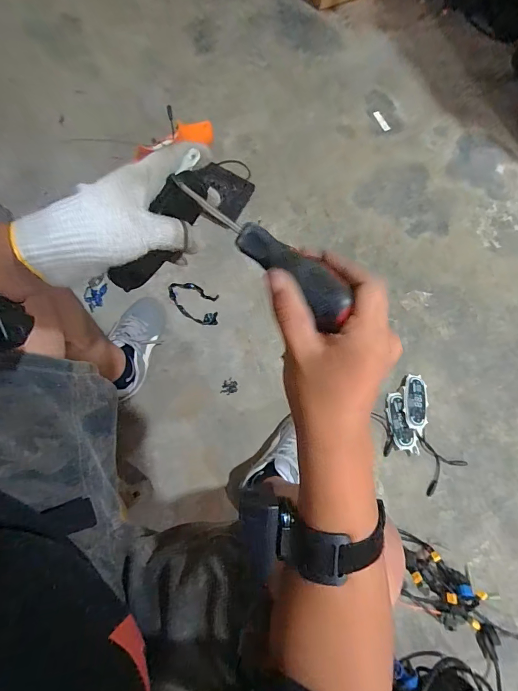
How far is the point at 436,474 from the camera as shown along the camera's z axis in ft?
2.685

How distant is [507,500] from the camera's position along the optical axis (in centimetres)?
80.5

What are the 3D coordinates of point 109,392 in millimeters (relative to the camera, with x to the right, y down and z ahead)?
(-229, 72, 555)

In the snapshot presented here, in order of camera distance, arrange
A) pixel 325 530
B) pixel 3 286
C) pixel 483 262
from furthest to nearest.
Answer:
pixel 483 262, pixel 3 286, pixel 325 530

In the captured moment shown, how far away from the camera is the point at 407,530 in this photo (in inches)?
31.48

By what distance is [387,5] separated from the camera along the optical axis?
109.3 cm

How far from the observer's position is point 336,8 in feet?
3.544

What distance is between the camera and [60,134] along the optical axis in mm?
1055

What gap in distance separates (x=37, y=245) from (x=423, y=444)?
2.709ft

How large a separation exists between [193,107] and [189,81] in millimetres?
135

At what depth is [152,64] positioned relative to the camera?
1132 mm

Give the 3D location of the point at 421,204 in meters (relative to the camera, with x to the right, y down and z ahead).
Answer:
(0.430, -0.374, 0.964)

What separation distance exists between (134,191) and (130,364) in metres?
0.527

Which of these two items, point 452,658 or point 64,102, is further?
point 64,102

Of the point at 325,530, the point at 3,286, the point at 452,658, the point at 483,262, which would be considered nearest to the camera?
the point at 325,530

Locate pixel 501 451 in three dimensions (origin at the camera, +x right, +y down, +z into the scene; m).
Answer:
(0.543, 0.237, 0.815)

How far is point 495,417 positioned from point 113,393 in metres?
0.835

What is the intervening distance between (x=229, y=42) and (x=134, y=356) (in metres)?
0.901

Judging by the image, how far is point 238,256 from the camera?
0.909 metres

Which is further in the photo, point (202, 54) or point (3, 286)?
point (202, 54)

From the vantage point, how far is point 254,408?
2.768 ft

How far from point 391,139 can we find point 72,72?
36.17 inches
